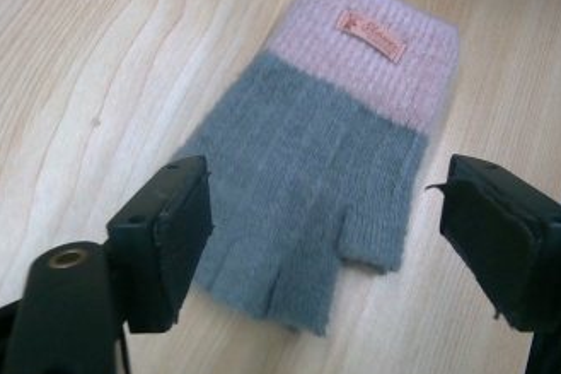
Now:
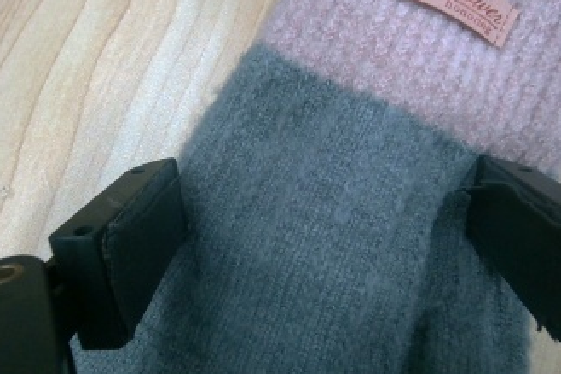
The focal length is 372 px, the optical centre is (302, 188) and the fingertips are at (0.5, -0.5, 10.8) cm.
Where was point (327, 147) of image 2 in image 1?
[300, 107]
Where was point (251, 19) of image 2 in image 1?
[258, 35]
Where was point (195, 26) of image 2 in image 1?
[223, 34]
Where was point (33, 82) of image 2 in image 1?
[117, 56]
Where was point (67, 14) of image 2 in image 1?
[141, 16]
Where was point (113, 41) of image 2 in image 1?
[170, 37]
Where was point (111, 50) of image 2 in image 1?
[168, 42]
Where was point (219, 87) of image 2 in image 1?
[239, 72]
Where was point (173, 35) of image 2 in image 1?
[208, 38]
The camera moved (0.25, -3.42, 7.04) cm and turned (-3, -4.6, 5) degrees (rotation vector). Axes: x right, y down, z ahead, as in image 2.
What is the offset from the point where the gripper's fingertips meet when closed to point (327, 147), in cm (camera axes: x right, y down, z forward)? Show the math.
Same point in image 1: (300, 107)
Lens distortion: small
Corrected for the turn = (300, 107) rotated by (3, 4.6, -5) degrees = (322, 85)
Shift in y = 85 − 147 = -62 px
Pixels from centre = 85 − 188 = -103 px
Depth = (focal length × move down − pixels from centre × move ahead) ÷ shift = (372 × (-3.42) − (-103) × 7.04) ÷ (-62) = (-1272.24 − (-725.12)) ÷ (-62) = -547.12 ÷ (-62) = 8.8 cm
Right of the camera = (x − centre x) × depth ÷ focal length = (327 − 302) × 8.8 ÷ 372 = 0.6 cm
Down from the camera = (y − centre y) × depth ÷ focal length = (147 − 188) × 8.8 ÷ 372 = -1.0 cm
From the fingertips = (right, down, depth) − fingertips = (0.6, -1.0, 8.8) − (0.5, -0.5, 10.8) = (0.1, -0.5, -2.0) cm
Would closing now pinch that exact spot? maybe
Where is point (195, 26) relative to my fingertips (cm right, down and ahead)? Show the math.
Same point in image 1: (223, 34)
Lens distortion: small
Corrected for the turn = (223, 34) rotated by (3, 4.6, -5) degrees = (238, 20)
Shift in x = 238 − 195 = 43 px
Pixels from centre = 238 − 302 = -64 px
Depth = (focal length × move right − pixels from centre × move ahead) ÷ shift = (372 × 0.25 − (-64) × 7.04) ÷ 43 = (93 − (-450.56)) ÷ 43 = 543.56 ÷ 43 = 12.6 cm
Right of the camera = (x − centre x) × depth ÷ focal length = (195 − 302) × 12.6 ÷ 372 = -3.6 cm
Down from the camera = (y − centre y) × depth ÷ focal length = (26 − 188) × 12.6 ÷ 372 = -5.5 cm
From the fingertips = (right, down, depth) − fingertips = (-3.6, -5.5, 12.6) − (0.5, -0.5, 10.8) = (-4.1, -5.0, 1.8) cm
Would closing now pinch that exact spot? no
